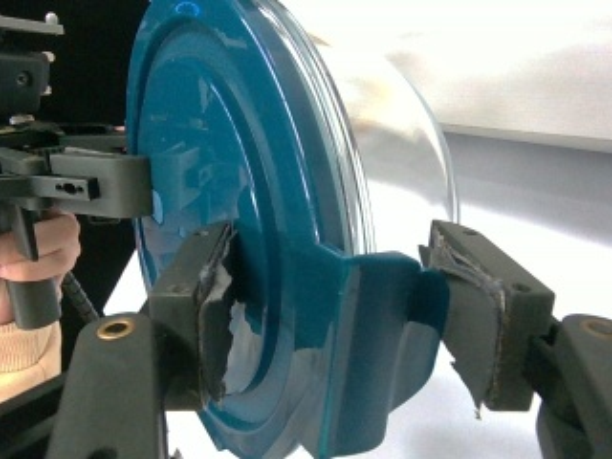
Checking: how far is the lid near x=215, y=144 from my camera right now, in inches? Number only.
4.2

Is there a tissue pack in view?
No.

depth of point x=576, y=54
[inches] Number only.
8.2

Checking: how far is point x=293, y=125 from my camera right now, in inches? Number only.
3.1

